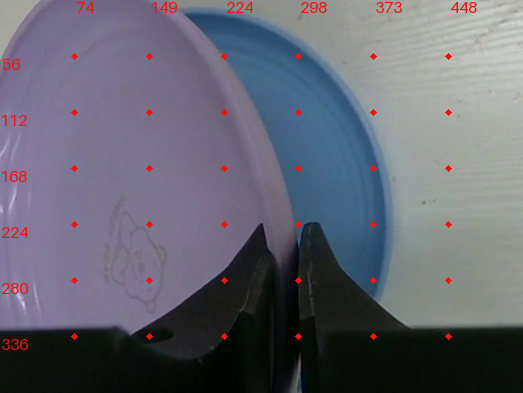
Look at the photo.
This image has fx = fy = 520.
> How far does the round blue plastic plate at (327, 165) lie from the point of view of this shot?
9.5 in
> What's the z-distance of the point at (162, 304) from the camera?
7.6 in
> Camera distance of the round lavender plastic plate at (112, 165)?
8.1 in
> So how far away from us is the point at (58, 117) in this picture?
8.7 in
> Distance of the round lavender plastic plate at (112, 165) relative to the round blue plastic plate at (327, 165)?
3.8 in
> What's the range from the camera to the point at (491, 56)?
8.5 in
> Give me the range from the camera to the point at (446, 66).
8.8 in
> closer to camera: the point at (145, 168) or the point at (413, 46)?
The point at (145, 168)
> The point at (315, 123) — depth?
9.5 in
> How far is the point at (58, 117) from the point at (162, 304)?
3.5 in
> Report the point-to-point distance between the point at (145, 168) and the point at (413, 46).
5.1 in
